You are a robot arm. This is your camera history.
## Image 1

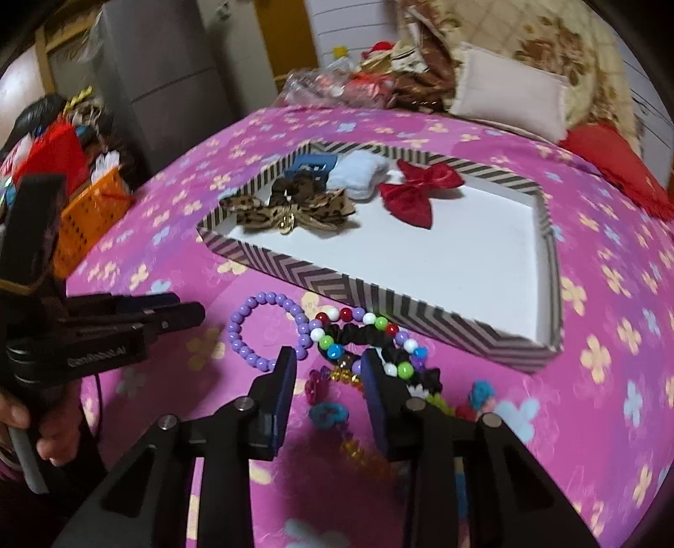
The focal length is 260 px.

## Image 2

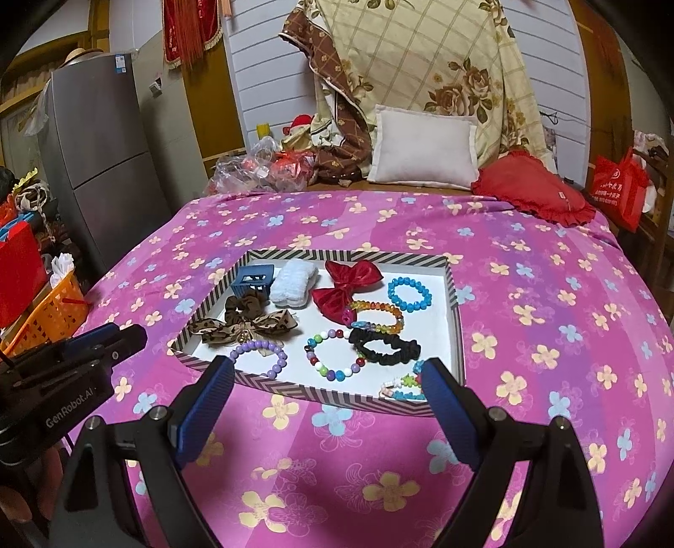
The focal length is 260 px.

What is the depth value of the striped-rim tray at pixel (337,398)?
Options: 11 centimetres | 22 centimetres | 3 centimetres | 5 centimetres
22 centimetres
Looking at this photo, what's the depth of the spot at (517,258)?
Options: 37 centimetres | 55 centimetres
37 centimetres
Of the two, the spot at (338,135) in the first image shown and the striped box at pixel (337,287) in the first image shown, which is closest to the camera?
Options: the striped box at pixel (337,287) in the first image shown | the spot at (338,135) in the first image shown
the striped box at pixel (337,287) in the first image shown
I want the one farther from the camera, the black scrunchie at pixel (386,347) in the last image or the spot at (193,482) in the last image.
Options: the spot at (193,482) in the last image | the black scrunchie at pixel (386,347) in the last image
the black scrunchie at pixel (386,347) in the last image
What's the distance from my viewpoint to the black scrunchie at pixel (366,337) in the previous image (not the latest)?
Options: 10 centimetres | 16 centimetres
16 centimetres
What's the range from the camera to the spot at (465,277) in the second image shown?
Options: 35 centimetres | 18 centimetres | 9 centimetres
35 centimetres
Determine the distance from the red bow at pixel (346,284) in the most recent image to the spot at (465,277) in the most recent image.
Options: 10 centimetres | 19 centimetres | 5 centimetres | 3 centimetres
19 centimetres
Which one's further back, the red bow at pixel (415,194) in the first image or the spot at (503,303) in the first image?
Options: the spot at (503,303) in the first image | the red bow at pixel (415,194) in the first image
the red bow at pixel (415,194) in the first image
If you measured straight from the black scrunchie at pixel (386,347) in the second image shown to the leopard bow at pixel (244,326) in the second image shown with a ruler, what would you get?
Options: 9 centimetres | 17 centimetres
17 centimetres
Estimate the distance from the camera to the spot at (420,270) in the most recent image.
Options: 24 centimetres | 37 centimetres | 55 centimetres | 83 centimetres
37 centimetres
